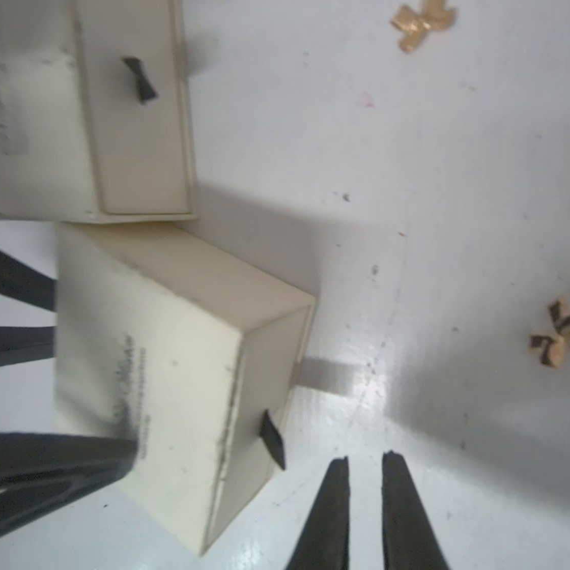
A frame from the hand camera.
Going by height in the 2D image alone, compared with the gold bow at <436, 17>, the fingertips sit lower.
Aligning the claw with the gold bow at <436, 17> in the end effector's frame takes 2.2 centimeters to the right and 10.3 centimeters up.
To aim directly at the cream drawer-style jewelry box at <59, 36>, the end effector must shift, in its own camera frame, up.
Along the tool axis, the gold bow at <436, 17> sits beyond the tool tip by 4.5 centimeters.
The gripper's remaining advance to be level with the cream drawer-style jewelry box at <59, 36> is 5.1 centimeters.
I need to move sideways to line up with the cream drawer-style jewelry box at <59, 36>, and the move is 8.2 centimeters to the left.
